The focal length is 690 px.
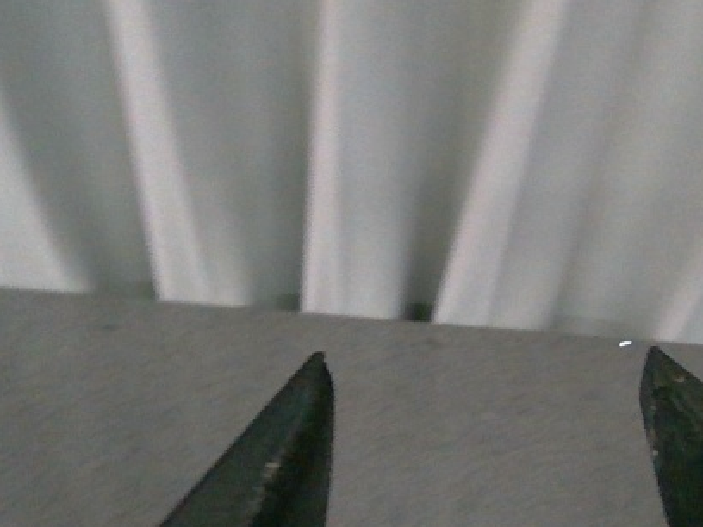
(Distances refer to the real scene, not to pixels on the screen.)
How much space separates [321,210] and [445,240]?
4.50 inches

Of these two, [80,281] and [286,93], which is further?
[80,281]

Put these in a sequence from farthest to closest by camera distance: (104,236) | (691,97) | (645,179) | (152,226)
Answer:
1. (104,236)
2. (152,226)
3. (645,179)
4. (691,97)

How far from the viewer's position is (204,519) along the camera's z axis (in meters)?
0.069

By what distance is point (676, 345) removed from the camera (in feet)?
1.981

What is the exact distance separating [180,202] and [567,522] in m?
0.371

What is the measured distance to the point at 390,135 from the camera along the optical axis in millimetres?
507

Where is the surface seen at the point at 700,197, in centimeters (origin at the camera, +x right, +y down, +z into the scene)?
(27.6, -5.2, 51.9)

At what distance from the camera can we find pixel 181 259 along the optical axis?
1.985 feet

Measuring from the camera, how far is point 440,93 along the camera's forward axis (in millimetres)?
503

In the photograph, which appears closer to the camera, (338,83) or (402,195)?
(338,83)

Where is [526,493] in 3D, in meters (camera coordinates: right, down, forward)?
(0.123, 0.161, 0.482)

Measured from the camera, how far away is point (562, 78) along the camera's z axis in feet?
1.499

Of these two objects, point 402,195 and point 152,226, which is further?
point 152,226

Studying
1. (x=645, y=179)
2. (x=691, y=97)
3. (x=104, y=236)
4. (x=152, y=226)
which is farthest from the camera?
(x=104, y=236)

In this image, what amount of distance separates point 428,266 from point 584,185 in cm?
15.8

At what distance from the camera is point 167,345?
0.602m

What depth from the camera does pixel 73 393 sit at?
559 mm

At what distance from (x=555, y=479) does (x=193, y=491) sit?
0.468 m

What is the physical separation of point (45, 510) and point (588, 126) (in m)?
0.454

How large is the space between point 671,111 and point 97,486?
0.481 m

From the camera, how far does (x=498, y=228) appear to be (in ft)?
1.757

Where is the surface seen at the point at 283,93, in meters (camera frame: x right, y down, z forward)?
(-0.051, -0.130, 0.527)
